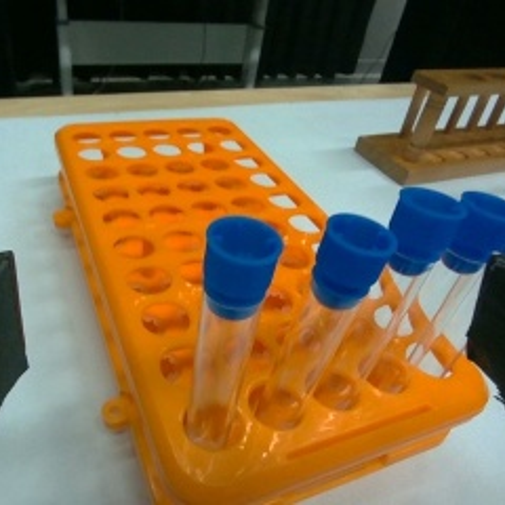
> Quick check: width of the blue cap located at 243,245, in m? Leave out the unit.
0.014
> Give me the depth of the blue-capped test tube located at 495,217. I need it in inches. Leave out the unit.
4.6
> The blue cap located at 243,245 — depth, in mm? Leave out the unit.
99
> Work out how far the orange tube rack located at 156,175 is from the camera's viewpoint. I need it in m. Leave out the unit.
0.255
